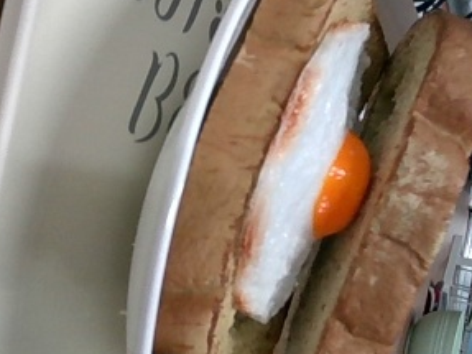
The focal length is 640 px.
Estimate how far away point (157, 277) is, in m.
0.134
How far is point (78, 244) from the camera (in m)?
0.170
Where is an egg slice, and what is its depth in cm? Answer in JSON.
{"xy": [316, 170], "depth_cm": 16.6}
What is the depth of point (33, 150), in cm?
15.0
